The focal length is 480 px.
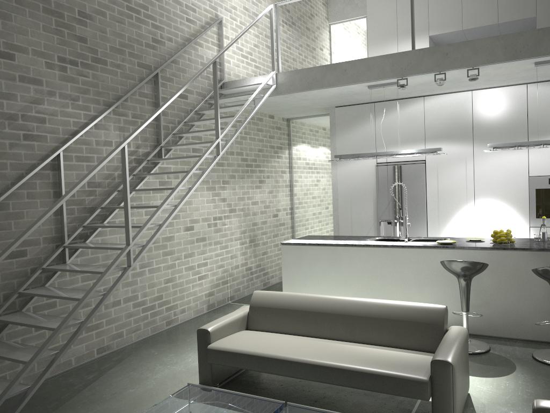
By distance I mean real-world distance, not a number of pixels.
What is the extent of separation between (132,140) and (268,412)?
3567 mm

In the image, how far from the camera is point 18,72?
168 inches

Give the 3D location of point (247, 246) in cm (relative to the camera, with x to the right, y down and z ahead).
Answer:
(-44, 64, 766)

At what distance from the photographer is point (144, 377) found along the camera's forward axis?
442 centimetres

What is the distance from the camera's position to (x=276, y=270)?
8493mm

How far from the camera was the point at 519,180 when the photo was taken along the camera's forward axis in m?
6.62

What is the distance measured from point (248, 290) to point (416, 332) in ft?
13.7

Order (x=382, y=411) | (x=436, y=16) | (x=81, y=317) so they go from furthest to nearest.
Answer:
(x=436, y=16), (x=81, y=317), (x=382, y=411)

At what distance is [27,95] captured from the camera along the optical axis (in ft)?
14.3

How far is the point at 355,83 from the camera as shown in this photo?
612cm

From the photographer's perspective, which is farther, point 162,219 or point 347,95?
point 347,95

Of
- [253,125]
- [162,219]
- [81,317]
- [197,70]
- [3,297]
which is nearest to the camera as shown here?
[3,297]

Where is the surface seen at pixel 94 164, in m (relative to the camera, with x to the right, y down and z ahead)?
(-1.90, -0.44, 5.00)

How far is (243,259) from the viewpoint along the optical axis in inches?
296

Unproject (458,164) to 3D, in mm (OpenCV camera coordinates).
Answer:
(2691, -611, 6987)

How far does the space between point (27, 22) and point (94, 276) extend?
2521 millimetres

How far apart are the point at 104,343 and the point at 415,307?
10.7ft

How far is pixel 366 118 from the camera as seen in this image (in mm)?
7600

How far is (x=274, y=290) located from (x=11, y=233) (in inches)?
180

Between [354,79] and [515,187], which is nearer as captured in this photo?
[354,79]

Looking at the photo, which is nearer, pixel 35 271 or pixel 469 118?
pixel 35 271

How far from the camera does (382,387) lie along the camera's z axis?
3.27 meters

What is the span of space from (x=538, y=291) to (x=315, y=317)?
8.05 feet
